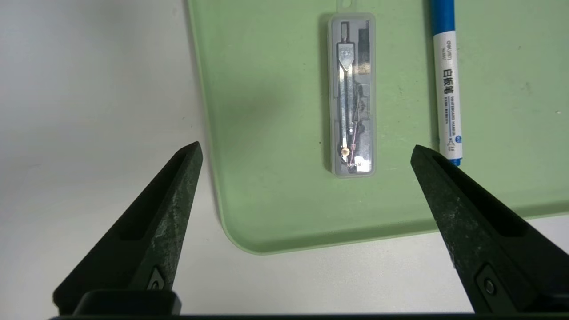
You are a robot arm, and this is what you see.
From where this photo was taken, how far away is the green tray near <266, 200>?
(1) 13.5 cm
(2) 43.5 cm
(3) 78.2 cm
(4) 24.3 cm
(4) 24.3 cm
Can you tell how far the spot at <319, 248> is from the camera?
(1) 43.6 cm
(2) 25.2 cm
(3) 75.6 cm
(2) 25.2 cm
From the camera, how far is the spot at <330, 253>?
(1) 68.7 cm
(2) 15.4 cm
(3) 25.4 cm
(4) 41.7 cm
(3) 25.4 cm
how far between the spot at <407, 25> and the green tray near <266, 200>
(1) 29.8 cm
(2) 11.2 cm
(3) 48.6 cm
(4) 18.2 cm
(4) 18.2 cm
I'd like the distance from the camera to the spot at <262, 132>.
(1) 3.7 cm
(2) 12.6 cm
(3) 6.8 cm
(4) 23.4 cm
(4) 23.4 cm
